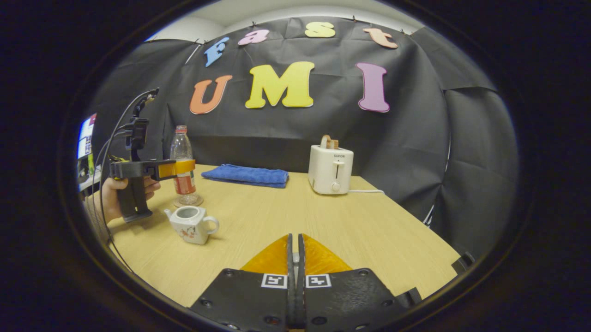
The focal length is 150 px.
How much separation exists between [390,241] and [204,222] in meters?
0.364

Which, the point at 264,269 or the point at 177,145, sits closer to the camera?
the point at 264,269

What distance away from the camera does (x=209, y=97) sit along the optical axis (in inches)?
28.32

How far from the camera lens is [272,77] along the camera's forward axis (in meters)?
0.631

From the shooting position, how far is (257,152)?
76.8cm

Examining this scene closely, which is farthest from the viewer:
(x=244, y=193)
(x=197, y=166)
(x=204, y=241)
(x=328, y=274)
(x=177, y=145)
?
(x=197, y=166)

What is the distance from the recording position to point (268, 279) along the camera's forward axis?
0.067 meters

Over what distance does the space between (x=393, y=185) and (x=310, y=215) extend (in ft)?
1.881

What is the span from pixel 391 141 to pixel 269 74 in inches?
29.39

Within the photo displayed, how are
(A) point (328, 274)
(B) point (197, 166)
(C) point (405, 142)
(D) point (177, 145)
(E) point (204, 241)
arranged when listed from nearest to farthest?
(A) point (328, 274), (E) point (204, 241), (D) point (177, 145), (C) point (405, 142), (B) point (197, 166)

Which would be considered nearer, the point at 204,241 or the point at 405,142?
the point at 204,241

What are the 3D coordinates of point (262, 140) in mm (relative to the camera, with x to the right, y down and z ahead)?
(-154, -228, 742)

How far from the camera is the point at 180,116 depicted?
31.24 inches

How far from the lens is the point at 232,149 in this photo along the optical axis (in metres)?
0.787

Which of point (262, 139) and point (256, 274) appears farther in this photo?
point (262, 139)

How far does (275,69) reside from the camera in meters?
0.612

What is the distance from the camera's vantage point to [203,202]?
376mm

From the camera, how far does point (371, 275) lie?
63 mm

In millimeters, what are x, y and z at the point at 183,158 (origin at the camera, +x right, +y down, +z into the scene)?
(-265, -59, 297)

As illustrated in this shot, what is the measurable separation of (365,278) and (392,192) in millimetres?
790

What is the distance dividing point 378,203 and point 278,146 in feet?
1.765

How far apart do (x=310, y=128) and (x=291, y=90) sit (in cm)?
25.4

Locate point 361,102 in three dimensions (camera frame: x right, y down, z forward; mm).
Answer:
(326, -422, 586)
